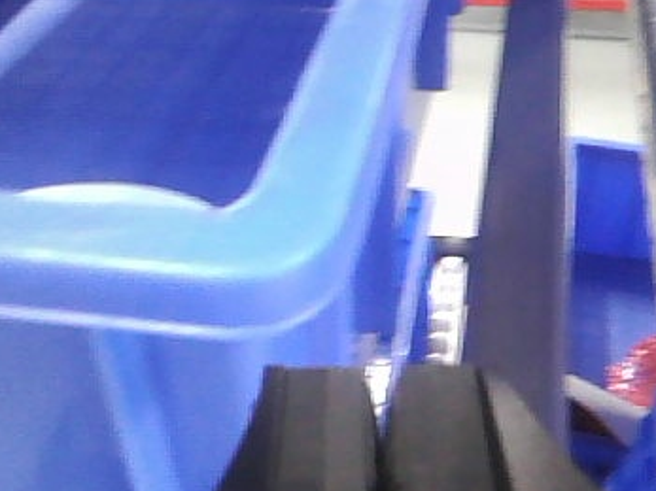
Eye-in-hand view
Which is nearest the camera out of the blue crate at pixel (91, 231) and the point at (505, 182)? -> blue crate at pixel (91, 231)
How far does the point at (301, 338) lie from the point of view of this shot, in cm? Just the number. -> 18.7
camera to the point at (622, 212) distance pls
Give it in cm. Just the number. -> 109.4
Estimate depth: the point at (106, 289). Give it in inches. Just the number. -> 6.1
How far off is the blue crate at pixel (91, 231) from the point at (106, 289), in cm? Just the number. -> 1.1
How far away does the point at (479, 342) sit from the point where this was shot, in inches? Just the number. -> 12.8
